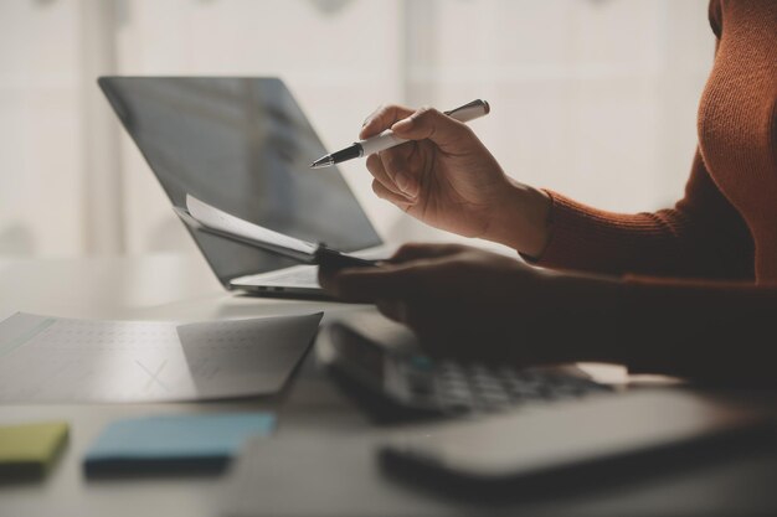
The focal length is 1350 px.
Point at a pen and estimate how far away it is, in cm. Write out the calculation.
Position in the image: (395, 140)
Edges: (310, 166), (488, 106)
Span in pixels = √((488 − 310)² + (166 − 106)²) = 188 px
Actual span ≈ 13.3 cm
Depth = focal length × actual span ÷ span in pixels = 1350 × 13.3 ÷ 188 = 95.5 cm
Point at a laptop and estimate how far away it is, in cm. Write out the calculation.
Position in the image: (245, 171)
Edges: (101, 77), (384, 256)
Span in pixels = √((384 − 101)² + (256 − 77)²) = 335 px
Actual span ≈ 26.1 cm
Depth = focal length × actual span ÷ span in pixels = 1350 × 26.1 ÷ 335 = 105.2 cm
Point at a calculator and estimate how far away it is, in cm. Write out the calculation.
Position in the image: (435, 378)
Edges: (315, 349), (611, 391)
Span in pixels = √((611 − 315)² + (391 − 349)²) = 299 px
Actual span ≈ 13.5 cm
Depth = focal length × actual span ÷ span in pixels = 1350 × 13.5 ÷ 299 = 61.0 cm
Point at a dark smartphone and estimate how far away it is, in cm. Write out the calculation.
Position in the image: (572, 441)
Edges: (382, 464), (766, 419)
Span in pixels = √((766 − 382)² + (464 − 419)²) = 387 px
Actual span ≈ 14.9 cm
Depth = focal length × actual span ÷ span in pixels = 1350 × 14.9 ÷ 387 = 52.0 cm
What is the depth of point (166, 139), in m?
0.99
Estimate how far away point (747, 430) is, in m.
0.54
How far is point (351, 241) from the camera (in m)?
1.12
